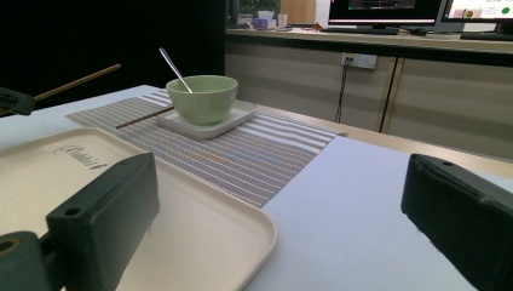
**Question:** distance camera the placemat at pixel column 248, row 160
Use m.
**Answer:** about 0.35m

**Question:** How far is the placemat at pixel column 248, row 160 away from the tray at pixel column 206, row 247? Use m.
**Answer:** about 0.15m

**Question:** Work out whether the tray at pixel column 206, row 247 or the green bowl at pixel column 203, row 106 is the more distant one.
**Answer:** the green bowl

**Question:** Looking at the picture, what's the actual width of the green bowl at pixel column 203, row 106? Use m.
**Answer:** about 0.10m

